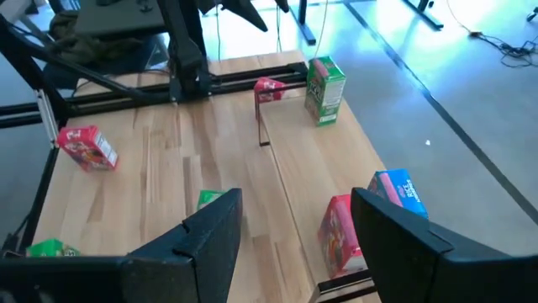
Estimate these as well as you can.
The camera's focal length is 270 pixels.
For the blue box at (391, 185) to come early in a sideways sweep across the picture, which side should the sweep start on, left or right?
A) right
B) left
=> A
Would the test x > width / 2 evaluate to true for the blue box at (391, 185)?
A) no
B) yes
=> B
